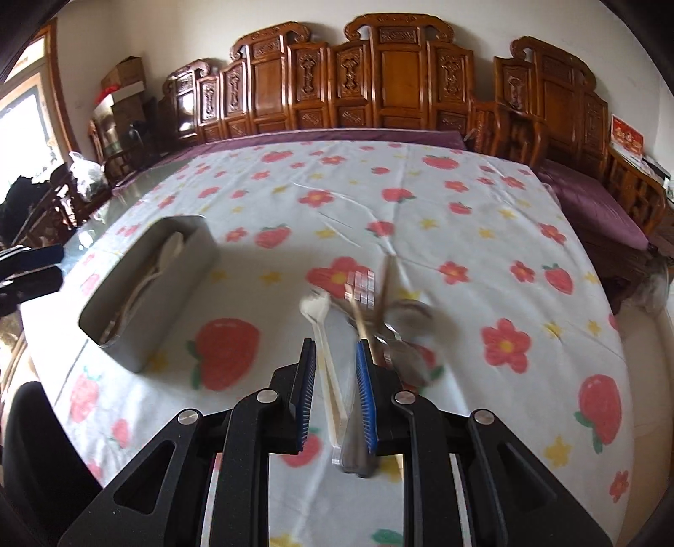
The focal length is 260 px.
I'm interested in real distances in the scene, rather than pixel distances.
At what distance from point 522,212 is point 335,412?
40.6 cm

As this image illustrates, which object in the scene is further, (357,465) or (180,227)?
(180,227)

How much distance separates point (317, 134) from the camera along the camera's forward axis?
3.453 ft

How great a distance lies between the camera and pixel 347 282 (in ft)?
0.878

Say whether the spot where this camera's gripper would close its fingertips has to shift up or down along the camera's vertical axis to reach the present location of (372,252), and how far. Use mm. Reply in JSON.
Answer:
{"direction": "up", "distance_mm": 72}

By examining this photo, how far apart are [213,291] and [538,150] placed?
0.819 m

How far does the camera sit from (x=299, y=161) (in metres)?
0.525

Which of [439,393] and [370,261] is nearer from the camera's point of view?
[439,393]

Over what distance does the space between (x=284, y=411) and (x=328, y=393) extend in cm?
12.4

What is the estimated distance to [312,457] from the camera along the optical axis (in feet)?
0.512

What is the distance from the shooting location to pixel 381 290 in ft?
0.836

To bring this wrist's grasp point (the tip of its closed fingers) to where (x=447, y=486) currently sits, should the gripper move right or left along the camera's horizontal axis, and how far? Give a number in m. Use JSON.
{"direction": "right", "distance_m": 0.025}

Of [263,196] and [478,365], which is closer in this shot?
[478,365]

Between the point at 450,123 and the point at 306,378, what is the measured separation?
50.15 inches

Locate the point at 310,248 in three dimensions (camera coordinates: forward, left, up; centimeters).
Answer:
(31.1, 3.1, 4.4)

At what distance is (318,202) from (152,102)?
214.2cm

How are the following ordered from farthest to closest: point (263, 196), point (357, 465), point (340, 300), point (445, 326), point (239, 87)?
point (239, 87)
point (263, 196)
point (340, 300)
point (445, 326)
point (357, 465)

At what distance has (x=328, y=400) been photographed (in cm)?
18.6

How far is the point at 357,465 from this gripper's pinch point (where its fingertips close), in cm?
9.0

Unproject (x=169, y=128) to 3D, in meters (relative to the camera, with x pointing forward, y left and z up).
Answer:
(1.387, 1.247, 1.172)

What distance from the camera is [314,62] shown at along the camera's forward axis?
95.3 cm

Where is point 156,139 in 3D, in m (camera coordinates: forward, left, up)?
(1.396, 1.368, 1.109)

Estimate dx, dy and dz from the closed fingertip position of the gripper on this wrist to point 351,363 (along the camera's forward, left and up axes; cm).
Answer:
(7.7, -1.2, -2.9)

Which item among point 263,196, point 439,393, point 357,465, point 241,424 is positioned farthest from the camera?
point 263,196

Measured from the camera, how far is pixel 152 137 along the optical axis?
1.350 meters

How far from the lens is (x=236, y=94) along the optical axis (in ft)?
3.788

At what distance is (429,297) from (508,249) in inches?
5.72
